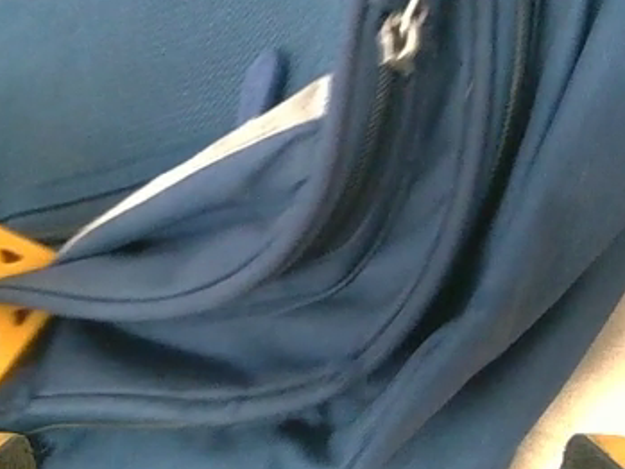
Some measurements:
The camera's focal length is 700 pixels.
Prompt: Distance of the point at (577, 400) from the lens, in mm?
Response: 178 mm

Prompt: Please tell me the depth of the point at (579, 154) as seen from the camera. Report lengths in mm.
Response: 145 mm

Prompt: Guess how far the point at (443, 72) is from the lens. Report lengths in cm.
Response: 15.4 cm

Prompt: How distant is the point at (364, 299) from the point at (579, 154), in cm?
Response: 5.6 cm

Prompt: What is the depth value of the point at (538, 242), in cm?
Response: 14.9 cm

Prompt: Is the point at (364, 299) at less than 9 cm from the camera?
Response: No

